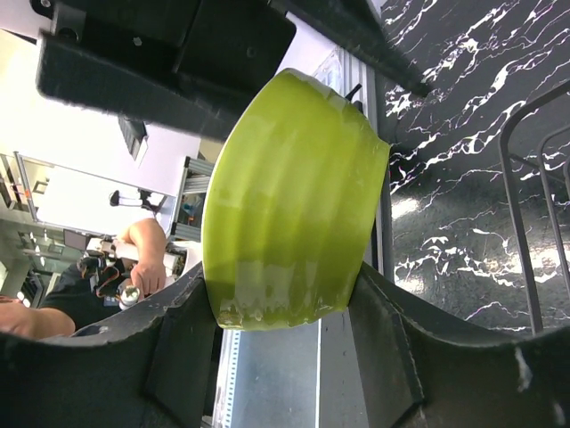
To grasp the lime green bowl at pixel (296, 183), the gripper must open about 5.2 cm.
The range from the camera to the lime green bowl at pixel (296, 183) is 10.3 cm.
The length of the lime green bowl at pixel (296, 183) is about 9.4 cm.
